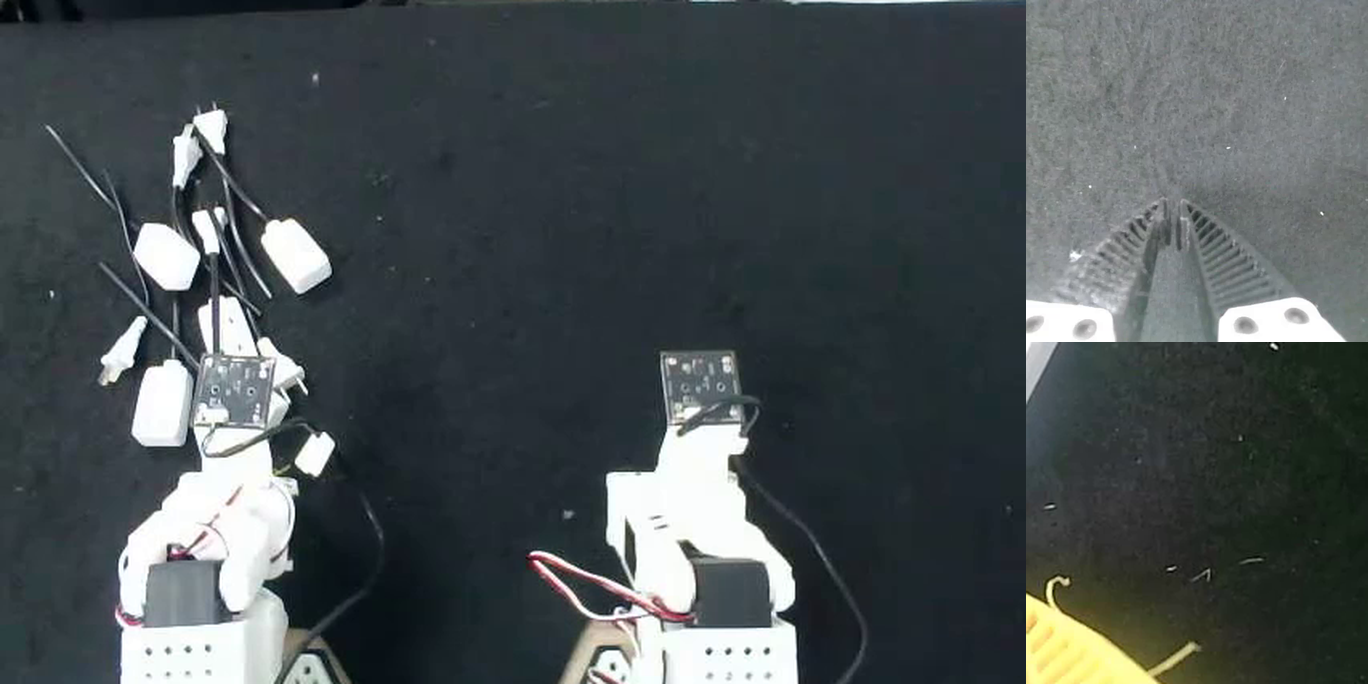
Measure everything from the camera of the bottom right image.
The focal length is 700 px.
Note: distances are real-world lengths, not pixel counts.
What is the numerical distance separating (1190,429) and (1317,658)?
47mm

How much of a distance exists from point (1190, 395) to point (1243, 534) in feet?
0.089

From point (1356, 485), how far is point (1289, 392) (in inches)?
0.81

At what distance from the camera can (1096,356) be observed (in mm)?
128

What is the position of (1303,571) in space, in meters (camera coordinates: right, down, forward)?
(0.019, 0.011, 0.133)

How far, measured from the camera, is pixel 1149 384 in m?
0.129

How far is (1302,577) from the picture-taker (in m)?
0.133

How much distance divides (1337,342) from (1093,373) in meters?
0.045

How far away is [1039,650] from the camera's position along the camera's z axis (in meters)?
0.105

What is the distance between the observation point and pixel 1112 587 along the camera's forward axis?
126 millimetres

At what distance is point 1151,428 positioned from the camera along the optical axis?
0.129 meters

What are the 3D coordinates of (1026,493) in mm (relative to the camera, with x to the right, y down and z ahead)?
(-30, -4, 125)

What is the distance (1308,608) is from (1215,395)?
0.137ft

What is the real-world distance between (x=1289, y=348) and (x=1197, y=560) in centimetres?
4.2

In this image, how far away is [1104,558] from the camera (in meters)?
0.126

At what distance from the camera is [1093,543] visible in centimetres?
12.6

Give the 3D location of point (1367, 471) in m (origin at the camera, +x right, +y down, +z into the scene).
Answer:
(0.030, -0.008, 0.136)

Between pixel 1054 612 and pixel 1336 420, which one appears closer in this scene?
pixel 1054 612

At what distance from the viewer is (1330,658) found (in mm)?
133
